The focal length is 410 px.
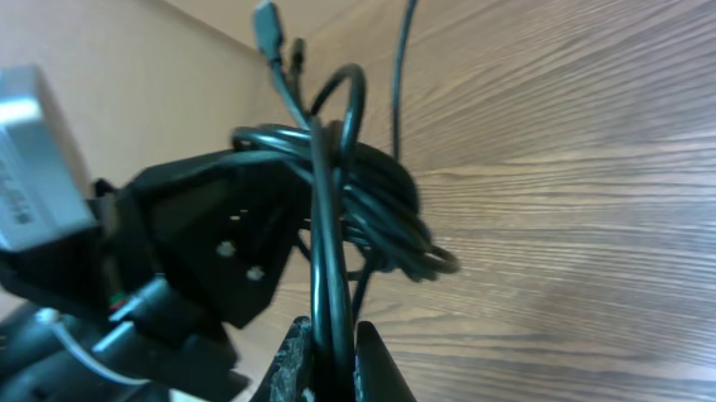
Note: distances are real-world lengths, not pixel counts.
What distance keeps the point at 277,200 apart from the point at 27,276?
0.086 meters

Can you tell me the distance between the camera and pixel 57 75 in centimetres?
81.2

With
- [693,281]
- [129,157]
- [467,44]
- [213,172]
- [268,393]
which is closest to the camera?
[268,393]

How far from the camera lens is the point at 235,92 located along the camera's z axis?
104.2 cm

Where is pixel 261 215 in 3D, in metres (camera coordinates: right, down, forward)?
(-0.039, 0.006, 0.167)

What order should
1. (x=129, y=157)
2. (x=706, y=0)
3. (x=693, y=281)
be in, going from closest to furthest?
1. (x=693, y=281)
2. (x=706, y=0)
3. (x=129, y=157)

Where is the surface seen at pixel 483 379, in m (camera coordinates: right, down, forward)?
(0.116, 0.165, 0.384)

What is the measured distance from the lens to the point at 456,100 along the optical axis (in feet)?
1.667

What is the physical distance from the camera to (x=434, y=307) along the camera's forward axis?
45.1 cm

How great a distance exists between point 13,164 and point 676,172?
1.271ft

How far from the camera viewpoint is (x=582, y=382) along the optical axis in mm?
322

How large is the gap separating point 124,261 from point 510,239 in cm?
34.9

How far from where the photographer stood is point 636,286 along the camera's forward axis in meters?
0.311

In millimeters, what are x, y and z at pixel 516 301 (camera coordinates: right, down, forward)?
(145, 92, 380)

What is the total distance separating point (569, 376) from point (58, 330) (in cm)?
34.4

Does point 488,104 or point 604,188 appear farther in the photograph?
point 488,104

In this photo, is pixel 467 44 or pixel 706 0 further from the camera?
pixel 467 44

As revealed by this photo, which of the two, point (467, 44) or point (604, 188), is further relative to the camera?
point (467, 44)

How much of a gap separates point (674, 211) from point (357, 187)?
284mm

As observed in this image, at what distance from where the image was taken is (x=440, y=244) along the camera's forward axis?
0.465 metres

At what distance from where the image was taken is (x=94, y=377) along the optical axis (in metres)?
0.144

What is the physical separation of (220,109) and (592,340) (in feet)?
3.072

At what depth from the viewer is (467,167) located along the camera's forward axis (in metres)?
0.465
